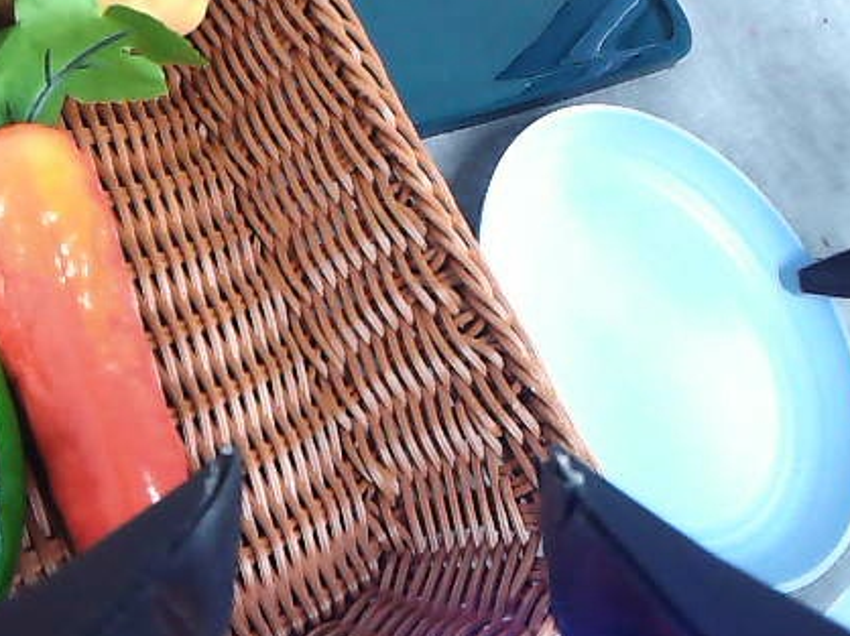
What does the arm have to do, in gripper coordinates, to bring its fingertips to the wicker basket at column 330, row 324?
19 millimetres left, 35 millimetres down, 144 millimetres forward
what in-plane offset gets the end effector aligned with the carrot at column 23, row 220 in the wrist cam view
86 millimetres left, 12 millimetres up
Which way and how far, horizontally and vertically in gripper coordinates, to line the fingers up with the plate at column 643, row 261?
108 millimetres right, 55 millimetres down
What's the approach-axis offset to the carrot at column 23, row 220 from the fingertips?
92 millimetres
